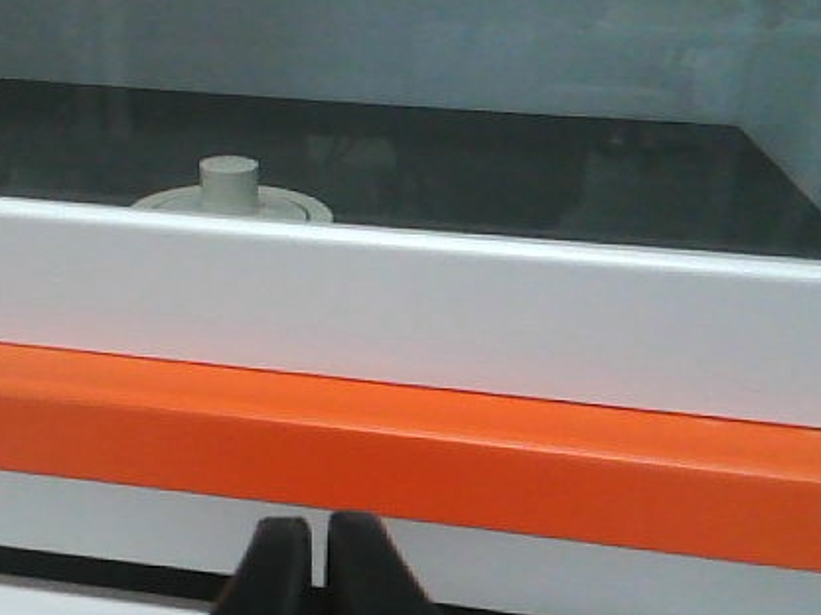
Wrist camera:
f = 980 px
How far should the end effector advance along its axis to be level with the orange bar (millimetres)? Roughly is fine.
90

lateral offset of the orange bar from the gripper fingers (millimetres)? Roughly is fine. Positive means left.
-109

